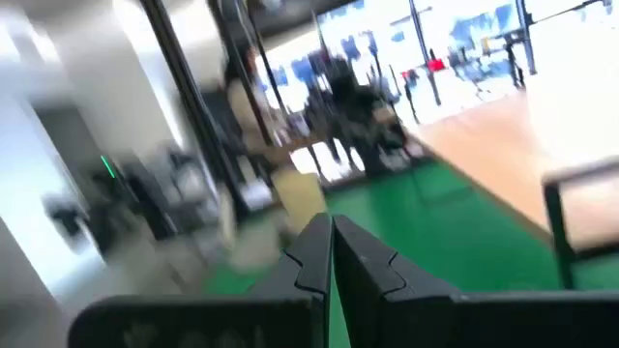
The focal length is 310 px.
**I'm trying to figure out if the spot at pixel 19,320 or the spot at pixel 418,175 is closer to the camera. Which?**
the spot at pixel 418,175

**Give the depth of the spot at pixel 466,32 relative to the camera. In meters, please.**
3.53 m

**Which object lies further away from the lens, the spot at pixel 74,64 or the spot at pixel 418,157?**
the spot at pixel 74,64

